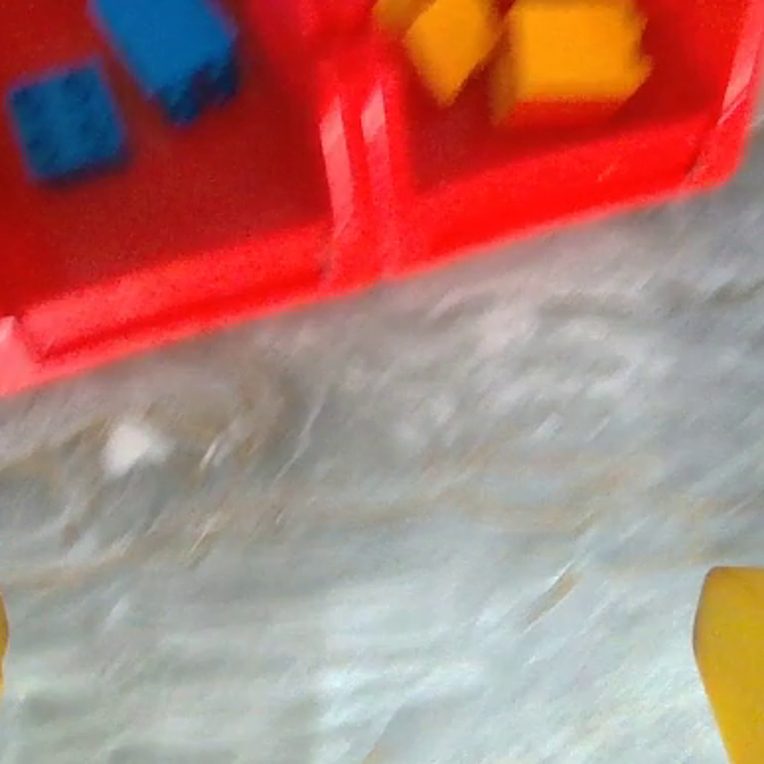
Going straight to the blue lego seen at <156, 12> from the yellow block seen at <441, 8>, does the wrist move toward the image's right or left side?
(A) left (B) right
(A)
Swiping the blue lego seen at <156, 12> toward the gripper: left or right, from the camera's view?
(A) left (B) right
(B)
